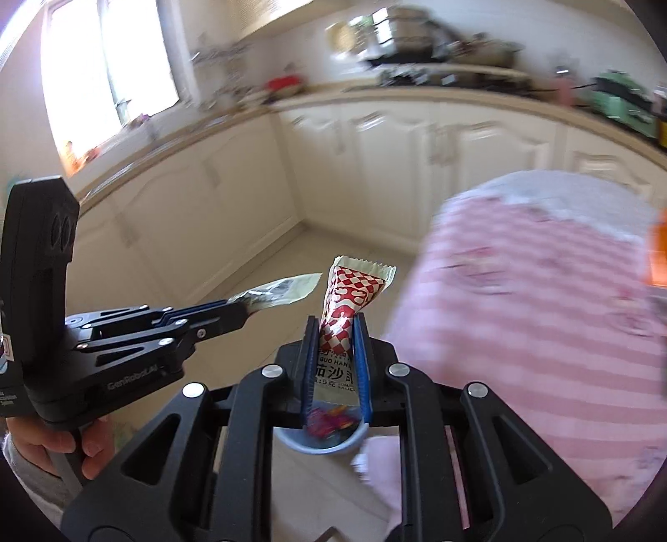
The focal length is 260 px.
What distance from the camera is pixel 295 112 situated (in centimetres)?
103.9

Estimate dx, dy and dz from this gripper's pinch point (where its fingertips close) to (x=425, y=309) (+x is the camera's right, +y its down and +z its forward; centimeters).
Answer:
(6.1, 0.0, 3.8)

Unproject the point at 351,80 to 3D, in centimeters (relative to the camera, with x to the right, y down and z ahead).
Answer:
(10.2, -108.7, 131.5)

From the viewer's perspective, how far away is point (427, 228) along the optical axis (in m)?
0.987

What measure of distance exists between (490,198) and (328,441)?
2.434 feet

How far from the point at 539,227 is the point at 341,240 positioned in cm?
126.8

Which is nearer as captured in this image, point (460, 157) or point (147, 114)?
point (460, 157)

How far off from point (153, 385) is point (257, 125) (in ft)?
4.124

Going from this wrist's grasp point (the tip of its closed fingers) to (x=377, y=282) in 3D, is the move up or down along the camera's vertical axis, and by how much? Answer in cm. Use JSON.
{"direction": "up", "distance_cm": 2.3}

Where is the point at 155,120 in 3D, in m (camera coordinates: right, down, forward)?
(-1.045, -0.796, 1.069)

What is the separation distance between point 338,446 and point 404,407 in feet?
1.691

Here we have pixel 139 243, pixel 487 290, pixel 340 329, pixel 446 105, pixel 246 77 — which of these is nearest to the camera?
pixel 340 329

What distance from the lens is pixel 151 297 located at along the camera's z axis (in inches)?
36.26

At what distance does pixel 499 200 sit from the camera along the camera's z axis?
0.794 ft

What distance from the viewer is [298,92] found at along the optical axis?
5.142ft

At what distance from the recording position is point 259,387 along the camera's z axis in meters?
0.069

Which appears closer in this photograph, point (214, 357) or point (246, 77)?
point (214, 357)

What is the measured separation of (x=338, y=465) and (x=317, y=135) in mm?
1258

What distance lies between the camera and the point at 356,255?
52.02 inches

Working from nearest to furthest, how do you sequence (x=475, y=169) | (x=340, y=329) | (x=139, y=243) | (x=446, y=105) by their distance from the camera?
(x=340, y=329) < (x=446, y=105) < (x=475, y=169) < (x=139, y=243)

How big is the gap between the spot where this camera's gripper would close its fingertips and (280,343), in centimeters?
93.7

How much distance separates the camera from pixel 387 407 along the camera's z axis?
0.214ft

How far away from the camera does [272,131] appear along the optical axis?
1165 mm

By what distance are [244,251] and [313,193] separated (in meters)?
0.472

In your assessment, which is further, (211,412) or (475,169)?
(475,169)

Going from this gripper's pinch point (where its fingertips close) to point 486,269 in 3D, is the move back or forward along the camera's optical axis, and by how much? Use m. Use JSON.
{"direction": "forward", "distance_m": 0.044}

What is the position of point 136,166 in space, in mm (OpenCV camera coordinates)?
(-762, -349, 721)
